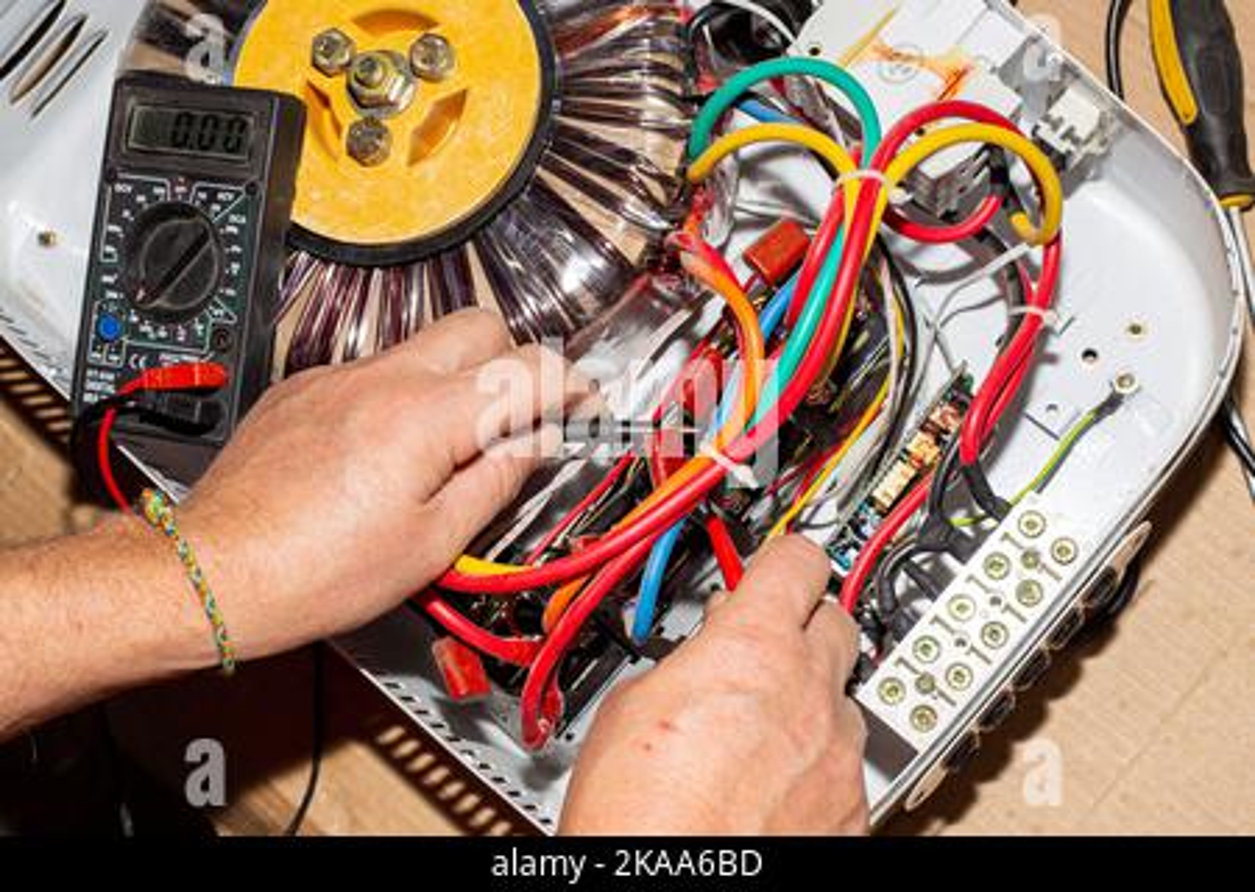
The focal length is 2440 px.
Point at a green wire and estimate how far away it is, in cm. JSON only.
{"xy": [838, 249], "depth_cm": 75.4}
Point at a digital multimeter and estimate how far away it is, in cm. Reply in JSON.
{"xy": [188, 255], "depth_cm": 78.0}
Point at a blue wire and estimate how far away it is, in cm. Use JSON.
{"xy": [676, 531], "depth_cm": 77.0}
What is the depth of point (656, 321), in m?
0.834
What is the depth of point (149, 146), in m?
0.787
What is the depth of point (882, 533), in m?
0.790
